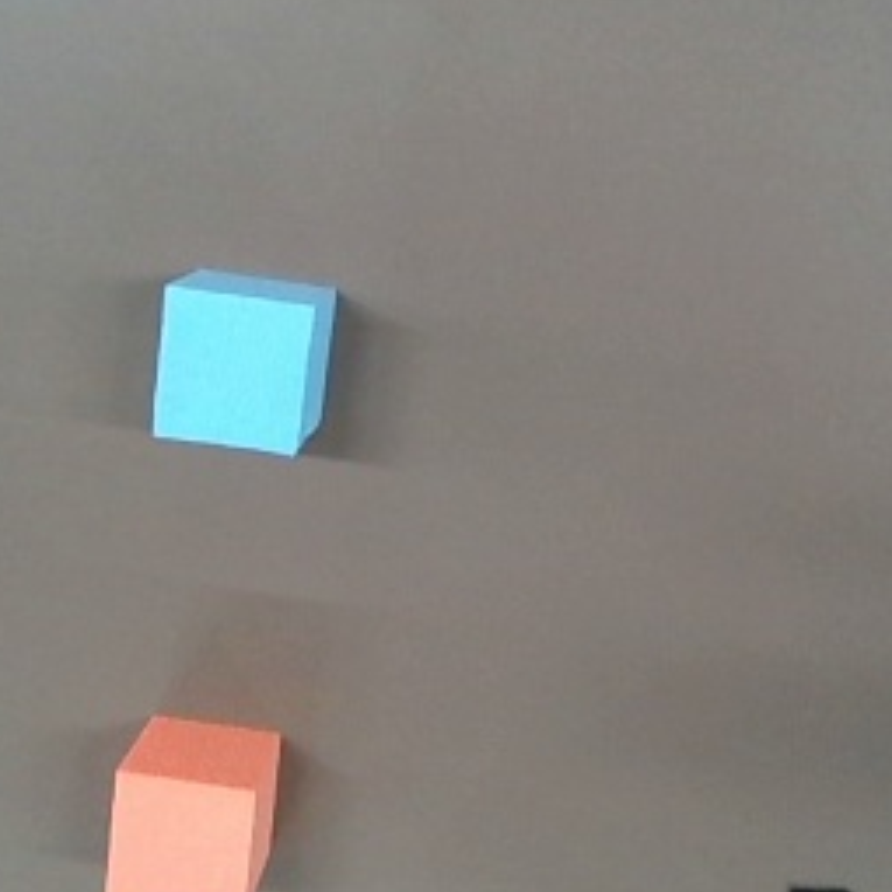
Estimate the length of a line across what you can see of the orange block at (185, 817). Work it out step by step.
Real size ≈ 6.9 cm
Edge pixels: (112, 808), (271, 828)
Size in the image = √((271 − 112)² + (828 − 808)²) = 160 px
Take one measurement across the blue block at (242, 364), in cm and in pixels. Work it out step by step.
Real size ≈ 6.6 cm
Edge pixels: (232, 444), (253, 277)
Size in the image = √((253 − 232)² + (444 − 277)²) = 168 px
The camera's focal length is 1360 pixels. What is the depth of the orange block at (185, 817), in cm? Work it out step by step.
Distance = focal length × real size / size in the image = 1360 × 6.9 / 160 = 58.6 cm
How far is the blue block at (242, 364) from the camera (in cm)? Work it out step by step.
Distance = focal length × real size / size in the image = 1360 × 6.6 / 168 = 53.4 cm
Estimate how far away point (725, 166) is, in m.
0.56
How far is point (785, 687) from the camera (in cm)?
61.1
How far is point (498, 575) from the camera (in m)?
0.60
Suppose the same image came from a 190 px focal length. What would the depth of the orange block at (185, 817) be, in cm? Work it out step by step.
Distance = focal length × real size / size in the image = 190 × 6.9 / 160 = 8.2 cm
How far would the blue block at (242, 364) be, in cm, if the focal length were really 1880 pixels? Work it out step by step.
Distance = focal length × real size / size in the image = 1880 × 6.6 / 168 = 73.9 cm
